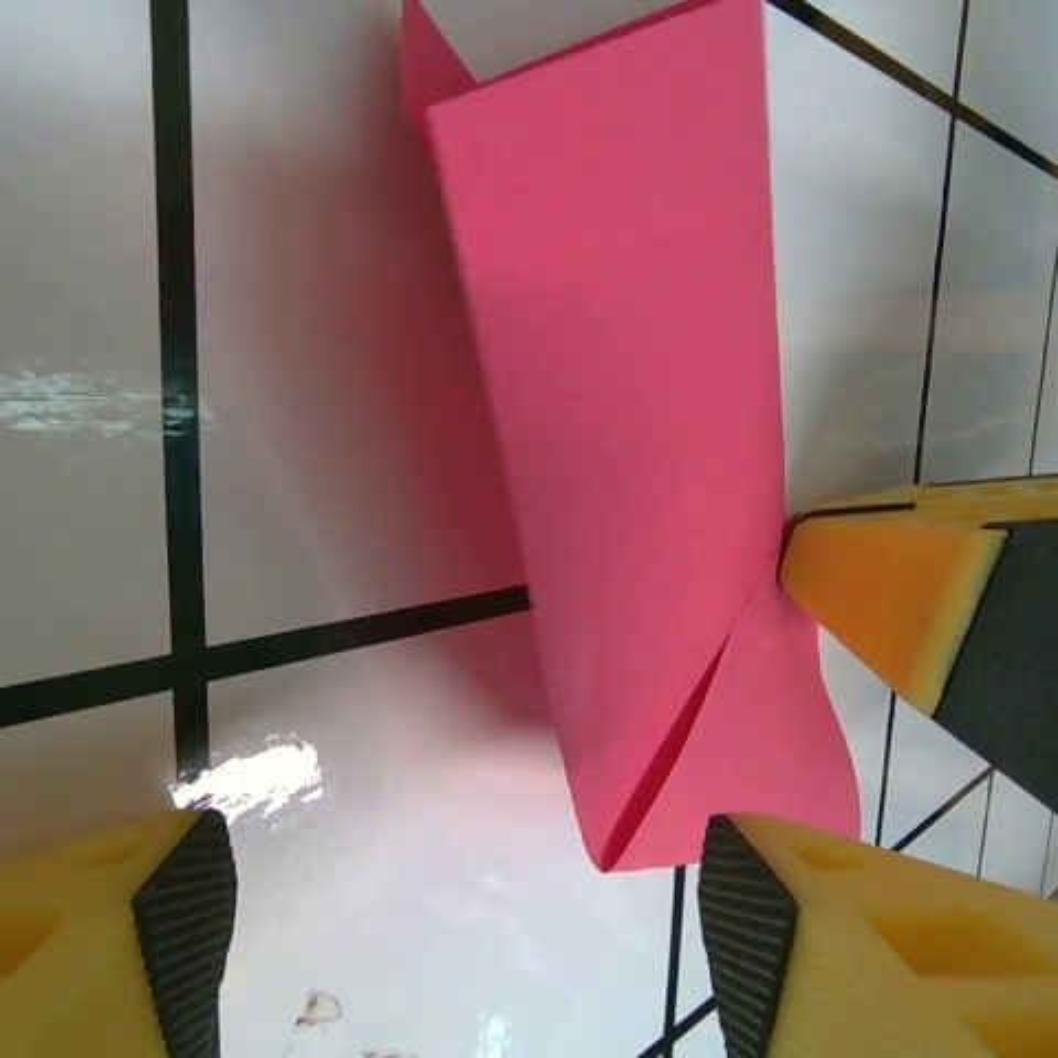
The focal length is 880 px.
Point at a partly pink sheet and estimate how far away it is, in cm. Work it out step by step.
Location: (675, 728)
Opposite edges: (582, 50), (682, 859)
Size in the image = sqrt((682 - 582)**2 + (859 - 50)**2) = 815 px
Actual size ~ 11.5 cm
Distance = focal length * actual size / size in the image = 880 * 11.5 / 815 = 12.4 cm
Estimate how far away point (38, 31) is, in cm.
7.7
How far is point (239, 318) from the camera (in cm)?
9.3
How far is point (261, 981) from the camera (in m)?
0.107
